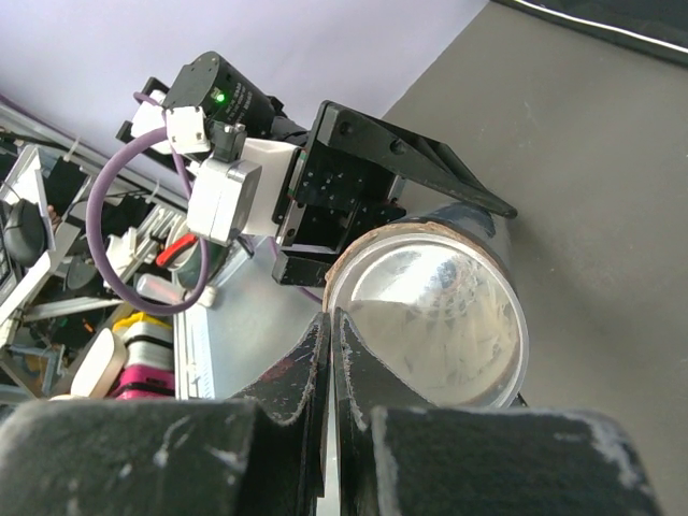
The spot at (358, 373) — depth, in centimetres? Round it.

9

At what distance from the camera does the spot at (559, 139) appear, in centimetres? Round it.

49

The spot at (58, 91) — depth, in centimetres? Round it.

63

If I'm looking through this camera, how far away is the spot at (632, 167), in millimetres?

419

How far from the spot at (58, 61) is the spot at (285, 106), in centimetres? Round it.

34

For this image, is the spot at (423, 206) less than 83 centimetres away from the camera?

Yes

